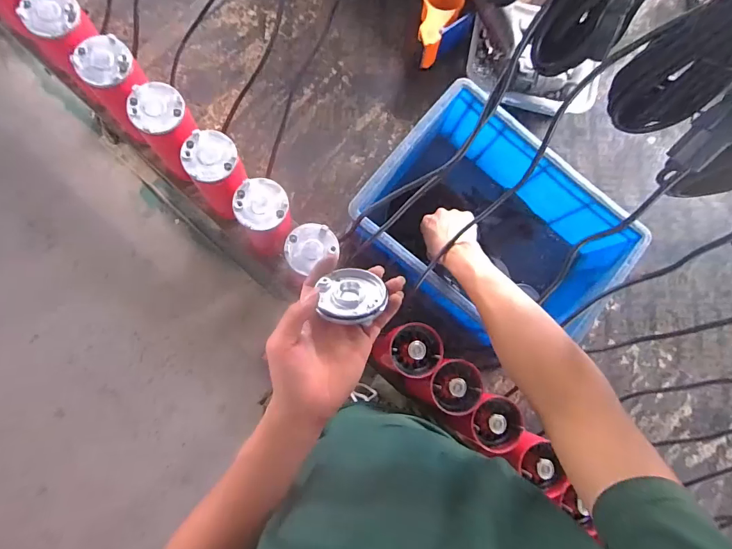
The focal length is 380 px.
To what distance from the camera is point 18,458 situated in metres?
1.329

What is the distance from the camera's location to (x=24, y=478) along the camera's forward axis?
1.321 meters

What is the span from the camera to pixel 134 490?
1326mm

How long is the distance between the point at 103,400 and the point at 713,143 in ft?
5.763

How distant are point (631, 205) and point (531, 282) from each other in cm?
28.0

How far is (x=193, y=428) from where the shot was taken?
1371 millimetres

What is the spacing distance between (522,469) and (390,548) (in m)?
0.321

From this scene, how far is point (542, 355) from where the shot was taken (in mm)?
405

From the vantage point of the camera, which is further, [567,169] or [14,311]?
[14,311]

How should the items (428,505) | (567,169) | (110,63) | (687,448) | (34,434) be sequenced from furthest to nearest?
(34,434)
(687,448)
(567,169)
(110,63)
(428,505)

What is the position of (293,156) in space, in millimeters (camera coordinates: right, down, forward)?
(-140, -223, 739)

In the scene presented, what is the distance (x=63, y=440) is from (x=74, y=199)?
0.916m

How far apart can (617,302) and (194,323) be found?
1.371 metres

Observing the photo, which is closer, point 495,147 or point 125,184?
point 495,147

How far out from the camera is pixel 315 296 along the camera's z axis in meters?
0.341

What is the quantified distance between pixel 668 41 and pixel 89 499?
1.955m

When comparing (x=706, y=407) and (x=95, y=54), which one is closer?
(x=95, y=54)

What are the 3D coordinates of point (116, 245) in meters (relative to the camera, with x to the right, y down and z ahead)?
(-0.983, -0.111, 1.467)

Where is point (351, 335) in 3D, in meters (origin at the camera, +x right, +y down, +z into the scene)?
(-0.015, 0.062, 0.374)

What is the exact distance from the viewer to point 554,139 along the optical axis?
0.818m

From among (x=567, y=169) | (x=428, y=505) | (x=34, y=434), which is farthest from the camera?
(x=34, y=434)

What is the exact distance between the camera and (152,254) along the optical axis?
58.64 inches

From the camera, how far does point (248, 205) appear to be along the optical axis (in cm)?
53.7
